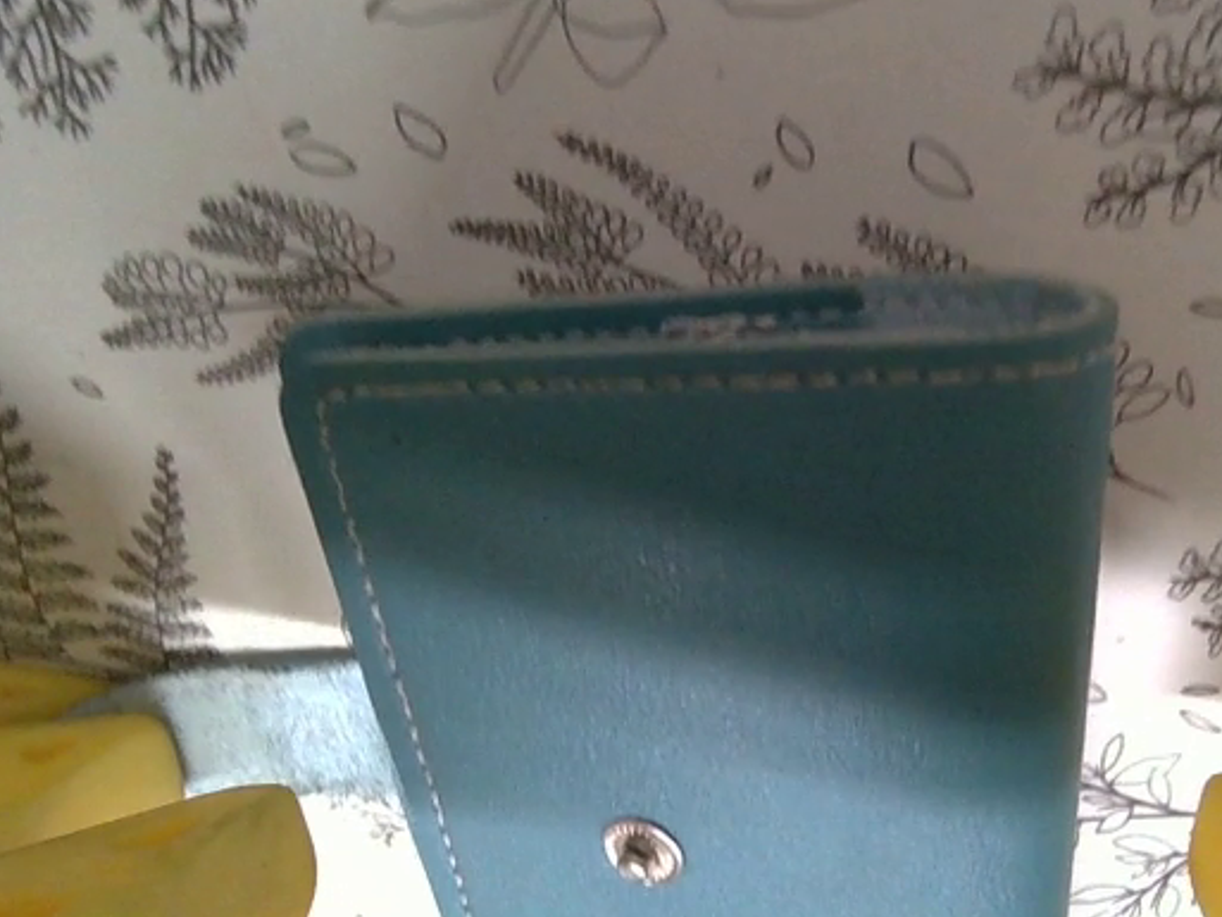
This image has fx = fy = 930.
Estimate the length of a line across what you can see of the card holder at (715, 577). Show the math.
Real size ~ 6.8 cm
Edge pixels: (358, 657), (1087, 657)
Size in the image = 1087 - 358 = 729 px
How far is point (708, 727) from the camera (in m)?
0.085
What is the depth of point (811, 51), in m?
0.080
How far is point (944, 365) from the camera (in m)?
0.068
